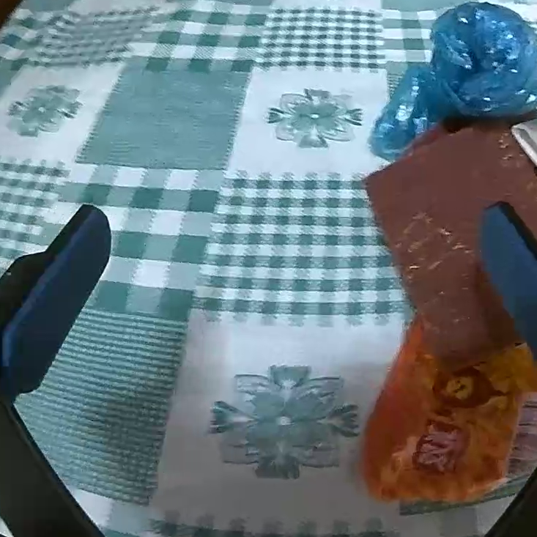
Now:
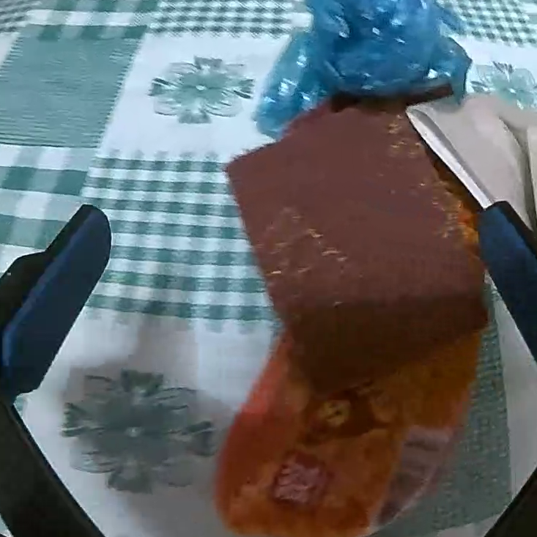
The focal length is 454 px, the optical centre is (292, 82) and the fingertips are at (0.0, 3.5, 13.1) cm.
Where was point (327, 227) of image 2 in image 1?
[455, 227]
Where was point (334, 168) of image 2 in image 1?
[458, 178]
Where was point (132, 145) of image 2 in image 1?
[259, 167]
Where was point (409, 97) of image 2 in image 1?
[512, 118]
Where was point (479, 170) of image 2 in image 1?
out of view
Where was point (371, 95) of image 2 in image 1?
[486, 116]
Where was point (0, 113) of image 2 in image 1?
[116, 137]
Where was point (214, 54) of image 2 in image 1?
[321, 86]
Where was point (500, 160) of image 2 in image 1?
out of view
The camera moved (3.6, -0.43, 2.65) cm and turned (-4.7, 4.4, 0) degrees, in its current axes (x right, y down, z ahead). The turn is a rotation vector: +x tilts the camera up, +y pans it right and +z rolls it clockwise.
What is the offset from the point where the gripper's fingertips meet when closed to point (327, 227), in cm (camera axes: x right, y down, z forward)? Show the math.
Same point in image 1: (455, 227)
Lens distortion: too large to triangulate
Depth: about 13.0 cm
Right of the camera: about 1.1 cm
Down from the camera: about 4.3 cm
From the fingertips = (right, down, depth) - fingertips = (1.1, 4.3, 13.0) - (0.0, 3.5, 13.1) = (1.1, 0.8, -0.1) cm
Between the fingers? yes
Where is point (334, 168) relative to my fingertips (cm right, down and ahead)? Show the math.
Same point in image 1: (458, 178)
Lens distortion: too large to triangulate
Depth: about 13.8 cm
Right of the camera = (x - centre x) * depth / focal length = (334 - 292) * 13.8 / 454 = 1.3 cm
Down from the camera = (y - centre y) * depth / focal length = (168 - 82) * 13.8 / 454 = 2.6 cm
From the fingertips = (right, down, depth) - fingertips = (1.3, 2.6, 13.8) - (0.0, 3.5, 13.1) = (1.3, -0.9, 0.7) cm
Between the fingers? maybe
